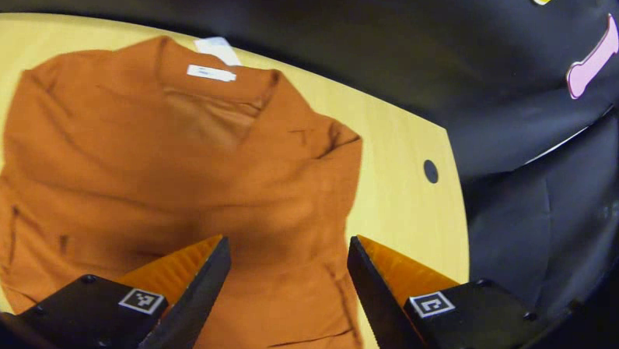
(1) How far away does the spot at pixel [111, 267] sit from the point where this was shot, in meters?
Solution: 0.144 m
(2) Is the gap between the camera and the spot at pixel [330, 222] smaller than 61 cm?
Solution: yes
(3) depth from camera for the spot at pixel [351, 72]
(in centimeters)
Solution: 33.9 cm
